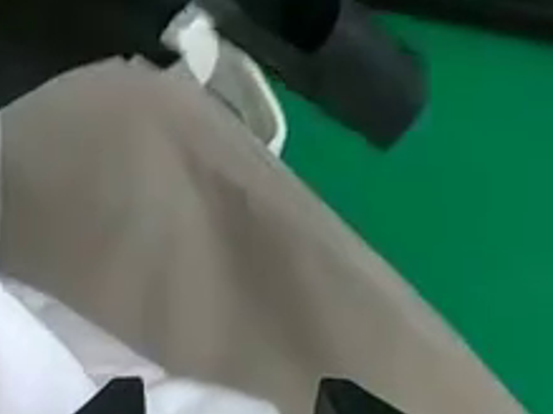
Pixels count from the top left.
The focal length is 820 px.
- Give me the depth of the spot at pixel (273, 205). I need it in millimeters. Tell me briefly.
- The depth of the spot at pixel (273, 205) is 241 millimeters.
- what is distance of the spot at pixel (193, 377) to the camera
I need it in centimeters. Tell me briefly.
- The spot at pixel (193, 377) lies at roughly 20.0 centimeters from the camera.
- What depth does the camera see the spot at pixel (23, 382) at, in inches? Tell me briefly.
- The range from the camera to the spot at pixel (23, 382) is 5.2 inches.
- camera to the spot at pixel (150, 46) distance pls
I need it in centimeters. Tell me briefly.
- From the lens, the spot at pixel (150, 46) is about 14.9 centimeters away.
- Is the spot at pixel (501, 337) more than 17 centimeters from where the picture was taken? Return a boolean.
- true
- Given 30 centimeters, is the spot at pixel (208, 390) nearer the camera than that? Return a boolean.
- true
